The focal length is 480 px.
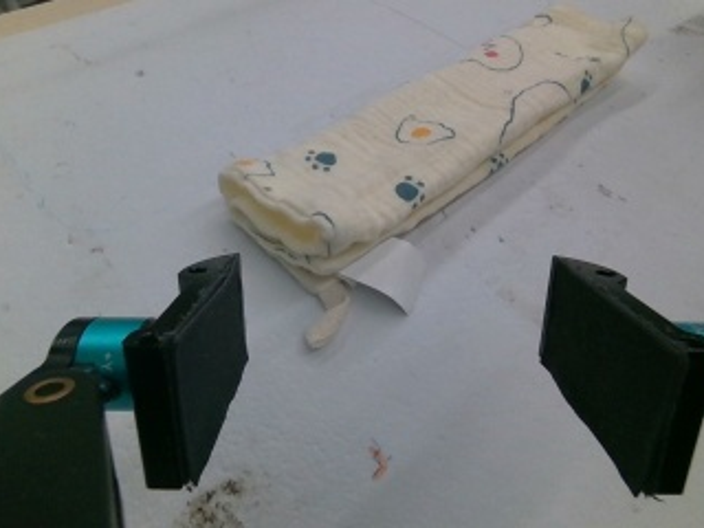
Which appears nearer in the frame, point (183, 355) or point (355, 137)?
point (183, 355)

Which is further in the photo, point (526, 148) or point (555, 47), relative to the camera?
point (555, 47)

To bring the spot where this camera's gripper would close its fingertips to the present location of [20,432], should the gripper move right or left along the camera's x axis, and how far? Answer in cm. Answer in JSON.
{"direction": "left", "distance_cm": 4.8}

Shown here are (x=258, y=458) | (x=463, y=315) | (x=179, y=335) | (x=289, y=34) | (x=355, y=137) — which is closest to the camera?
(x=179, y=335)

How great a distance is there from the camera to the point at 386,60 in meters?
0.326

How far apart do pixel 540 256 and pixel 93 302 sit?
0.655 feet

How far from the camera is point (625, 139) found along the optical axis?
286 mm

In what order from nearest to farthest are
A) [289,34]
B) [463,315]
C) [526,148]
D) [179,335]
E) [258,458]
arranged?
[179,335] → [258,458] → [463,315] → [526,148] → [289,34]

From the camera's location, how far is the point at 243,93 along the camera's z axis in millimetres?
293

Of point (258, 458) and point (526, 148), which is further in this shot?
point (526, 148)

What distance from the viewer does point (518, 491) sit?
0.162m

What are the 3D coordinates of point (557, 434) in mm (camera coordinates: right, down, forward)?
(75, 63, 175)

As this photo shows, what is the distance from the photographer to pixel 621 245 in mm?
234

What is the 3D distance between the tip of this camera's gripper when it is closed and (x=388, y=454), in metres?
0.080

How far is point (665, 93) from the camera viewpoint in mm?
320

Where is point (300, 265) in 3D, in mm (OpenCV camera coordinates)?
(-21, 0, 196)

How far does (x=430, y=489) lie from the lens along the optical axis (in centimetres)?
16.1

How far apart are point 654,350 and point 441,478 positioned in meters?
0.110

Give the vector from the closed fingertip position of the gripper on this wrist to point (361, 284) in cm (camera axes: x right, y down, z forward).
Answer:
(-0.4, 0.2, 9.6)

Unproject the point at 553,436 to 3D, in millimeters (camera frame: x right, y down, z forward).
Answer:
(74, 63, 175)

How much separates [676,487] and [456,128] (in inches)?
7.76

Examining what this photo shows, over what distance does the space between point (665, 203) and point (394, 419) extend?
193mm

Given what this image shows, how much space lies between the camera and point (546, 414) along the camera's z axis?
179 millimetres

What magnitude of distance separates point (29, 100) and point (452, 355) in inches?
10.98

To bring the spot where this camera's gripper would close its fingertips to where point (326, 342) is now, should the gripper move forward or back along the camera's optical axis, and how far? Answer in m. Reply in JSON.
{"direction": "forward", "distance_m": 0.077}

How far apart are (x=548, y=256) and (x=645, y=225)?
6.1cm

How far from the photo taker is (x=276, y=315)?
0.198 meters
